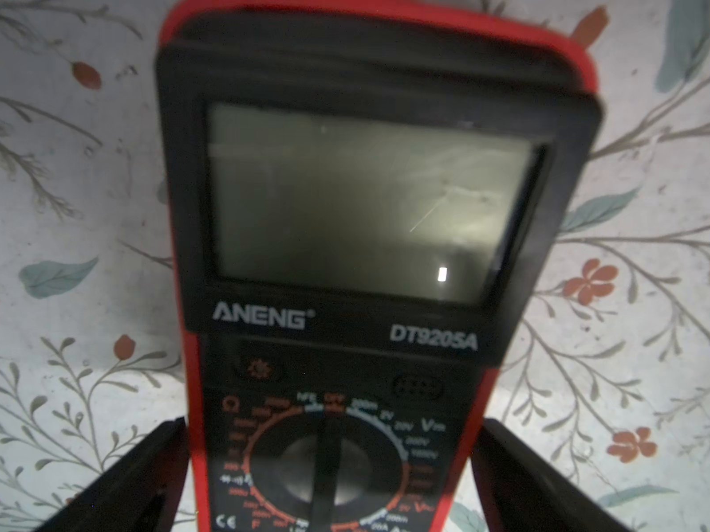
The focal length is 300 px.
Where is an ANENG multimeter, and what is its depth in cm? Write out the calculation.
Location: (305, 272)
Opposite edges: (175, 266), (541, 266)
Size in pixels = 541 − 175 = 366 px
Physical size ≈ 8.1 cm
Depth = focal length × physical size / size in pixels = 300 × 8.1 / 366 = 6.6 cm
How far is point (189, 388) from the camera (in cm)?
7.9
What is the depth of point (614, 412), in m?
0.113
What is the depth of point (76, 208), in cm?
9.6
